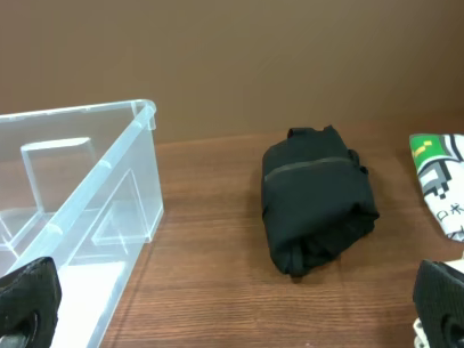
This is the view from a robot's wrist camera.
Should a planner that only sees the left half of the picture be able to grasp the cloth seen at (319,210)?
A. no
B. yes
A.
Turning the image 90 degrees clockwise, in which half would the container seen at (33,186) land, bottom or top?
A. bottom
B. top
B.
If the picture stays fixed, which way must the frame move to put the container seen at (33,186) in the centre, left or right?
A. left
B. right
A.
